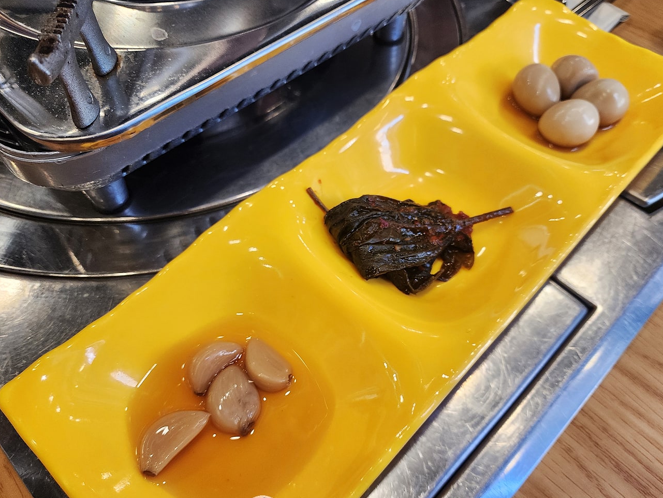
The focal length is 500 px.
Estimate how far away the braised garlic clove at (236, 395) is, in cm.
19.1
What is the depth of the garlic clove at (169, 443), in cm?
18.6
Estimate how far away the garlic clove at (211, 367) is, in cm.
19.9
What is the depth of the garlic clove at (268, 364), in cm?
19.9
